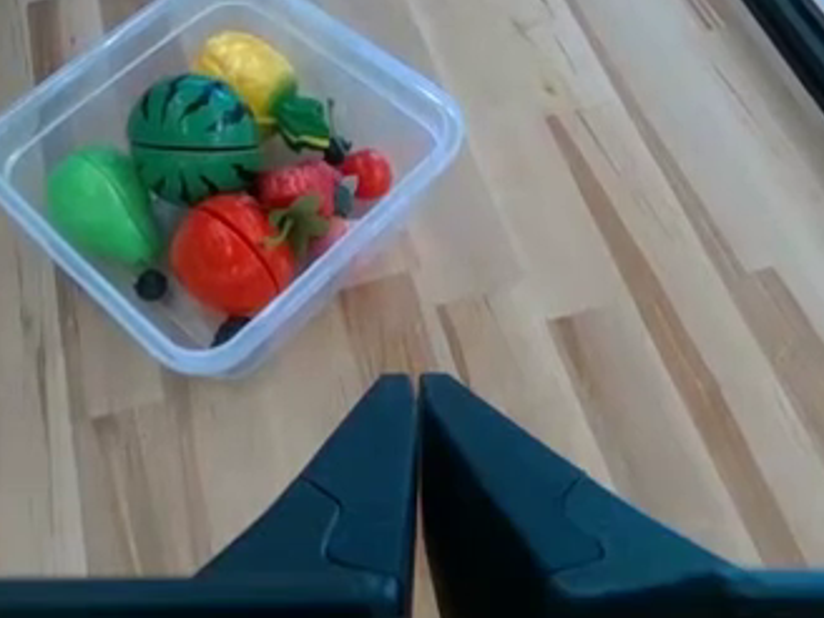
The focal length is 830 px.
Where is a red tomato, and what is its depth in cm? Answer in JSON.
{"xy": [232, 267], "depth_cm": 35.0}
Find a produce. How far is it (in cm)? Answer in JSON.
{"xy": [192, 126], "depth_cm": 36.5}
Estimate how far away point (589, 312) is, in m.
0.385
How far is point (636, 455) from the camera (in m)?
0.353
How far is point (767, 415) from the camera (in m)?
0.359
